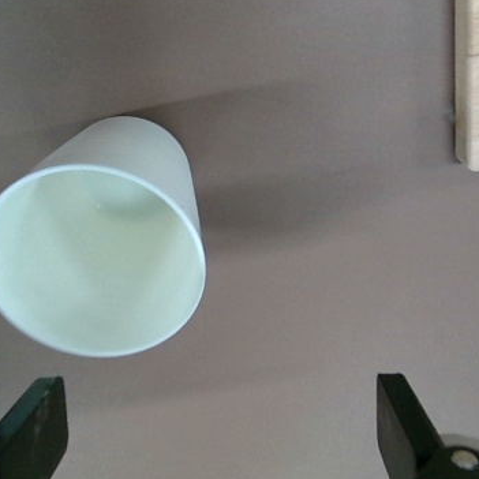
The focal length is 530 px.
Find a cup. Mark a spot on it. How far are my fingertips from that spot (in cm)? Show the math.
Where the fingertips would meet: at (220, 382), depth ~ 16.4 cm
Cup: at (90, 250), depth ~ 22.8 cm
Ahead = object depth - fingertip depth = 22.8 - 16.4 = 6.4 cm
Right of the fingertips ~ -6.0 cm
Down from the fingertips ~ -3.4 cm
Distance = sqrt(ahead**2 + right**2 + down**2) = sqrt(6.4**2 + (-6.0)**2 + (-3.4)**2) = 9.4 cm
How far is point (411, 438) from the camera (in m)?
0.12
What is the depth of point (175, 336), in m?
0.29
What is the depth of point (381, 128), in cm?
24.7
